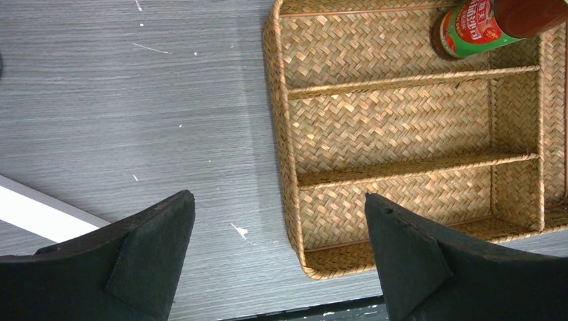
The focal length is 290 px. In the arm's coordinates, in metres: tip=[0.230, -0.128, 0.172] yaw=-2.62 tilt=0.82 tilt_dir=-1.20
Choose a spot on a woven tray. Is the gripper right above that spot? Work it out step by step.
Woven tray: at (375, 128)
Going straight down, the gripper lands at: (258, 169)
Gap right in the picture: about 0.127 m
Gap up in the picture: about 0.043 m
Picture right, in the arm's axes = (cos(yaw), sin(yaw)) = (cos(-2.62), sin(-2.62)) = (-0.867, -0.498)
Picture up, in the arm's axes = (-sin(yaw), cos(yaw)) = (0.498, -0.867)
Move = gap right * picture right + gap up * picture up = 0.127 * (-0.867, -0.498) + 0.043 * (0.498, -0.867) = (-0.089, -0.101) m
New position = tip + move = (0.230, -0.128) + (-0.089, -0.101) = (0.141, -0.229) m
Length of the move = sqrt((-0.089)^2 + (-0.101)^2) = 0.135 m
Lined up (within 0.02 m)? 0.135 >= 0.02, so no
